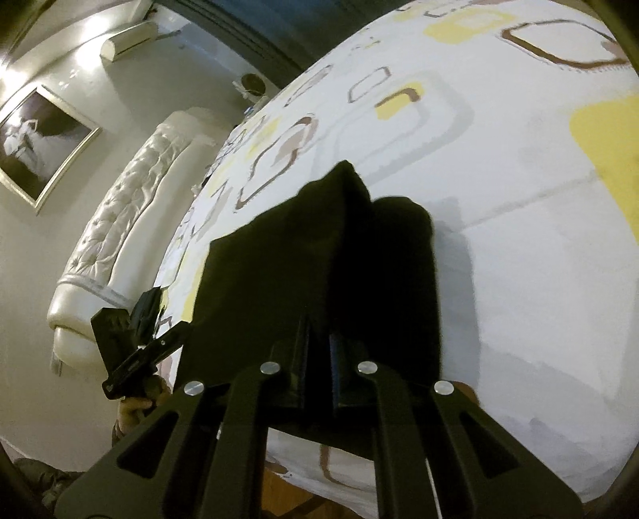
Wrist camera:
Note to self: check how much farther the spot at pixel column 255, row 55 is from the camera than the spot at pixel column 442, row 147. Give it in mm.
The gap is 2017 millimeters.
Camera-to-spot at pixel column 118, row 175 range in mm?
I'd say 1316 millimeters.
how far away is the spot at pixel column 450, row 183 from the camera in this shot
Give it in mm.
About 188 millimeters.
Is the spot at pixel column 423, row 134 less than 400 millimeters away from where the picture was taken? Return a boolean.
True
